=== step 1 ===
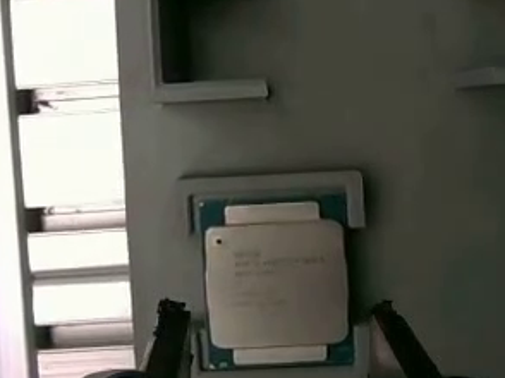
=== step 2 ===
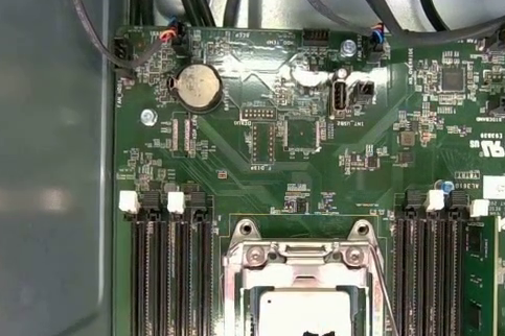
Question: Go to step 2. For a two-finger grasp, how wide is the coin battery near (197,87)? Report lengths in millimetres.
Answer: Approximately 24 mm.

